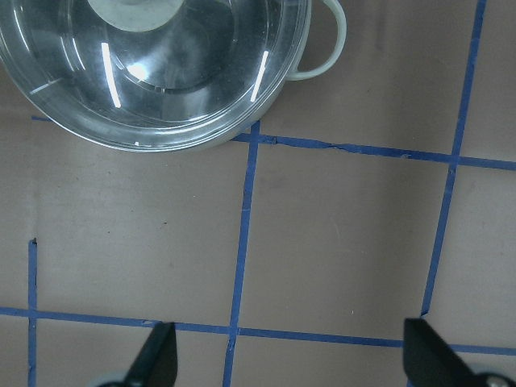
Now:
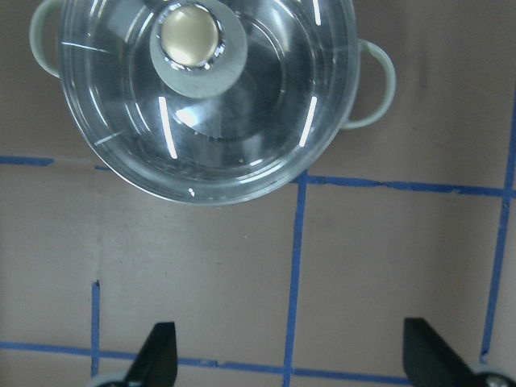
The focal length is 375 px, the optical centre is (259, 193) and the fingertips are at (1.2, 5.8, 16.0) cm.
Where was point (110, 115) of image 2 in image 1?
[42, 52]
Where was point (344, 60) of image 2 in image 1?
[294, 4]
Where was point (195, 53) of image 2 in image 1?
out of view
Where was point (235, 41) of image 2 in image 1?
out of view
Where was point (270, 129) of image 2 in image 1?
[220, 82]
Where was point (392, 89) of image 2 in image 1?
[342, 40]
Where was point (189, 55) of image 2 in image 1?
out of view
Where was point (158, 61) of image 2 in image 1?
out of view
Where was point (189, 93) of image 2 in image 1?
[124, 26]
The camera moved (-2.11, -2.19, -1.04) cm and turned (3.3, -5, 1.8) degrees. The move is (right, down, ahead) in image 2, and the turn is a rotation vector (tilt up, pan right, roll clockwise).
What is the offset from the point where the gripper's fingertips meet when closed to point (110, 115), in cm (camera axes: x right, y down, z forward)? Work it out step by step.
Same point in image 1: (42, 52)
Lens distortion: small
With the camera's turn undone = (42, 52) rotated by (-3.3, 5, -1.8) degrees = (84, 88)
Disparity in y = 88 - 115 = -27 px
Pixels from centre = 88 - 193 = -105 px
Depth = (focal length * move down - pixels from centre * move ahead) / disparity = (375 * (-2.19) - (-105) * (-1.04)) / (-27) = (-821.25 - 109.2) / (-27) = -930.45 / (-27) = 34.5 cm
Right of the camera = (x - centre x) * depth / focal length = (110 - 259) * 34.5 / 375 = -13.7 cm
Down from the camera = (y - centre y) * depth / focal length = (115 - 193) * 34.5 / 375 = -7.2 cm
From the fingertips = (right, down, depth) - fingertips = (-13.7, -7.2, 34.5) - (1.2, 5.8, 16.0) = (-14.9, -13.0, 18.5) cm
Between the fingers? no
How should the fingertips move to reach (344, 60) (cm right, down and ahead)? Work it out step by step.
Same point in image 1: (294, 4)
Lens distortion: small
With the camera's turn undone = (294, 4) rotated by (-3.3, 5, -1.8) degrees = (320, 27)
Disparity in y = 27 - 60 = -33 px
Pixels from centre = 27 - 193 = -166 px
Depth = (focal length * move down - pixels from centre * move ahead) / disparity = (375 * (-2.19) - (-166) * (-1.04)) / (-33) = (-821.25 - 172.64) / (-33) = -993.89 / (-33) = 30.1 cm
Right of the camera = (x - centre x) * depth / focal length = (344 - 259) * 30.1 / 375 = 6.8 cm
Down from the camera = (y - centre y) * depth / focal length = (60 - 193) * 30.1 / 375 = -10.7 cm
From the fingertips = (right, down, depth) - fingertips = (6.8, -10.7, 30.1) - (1.2, 5.8, 16.0) = (5.6, -16.5, 14.1) cm
Between the fingers? no
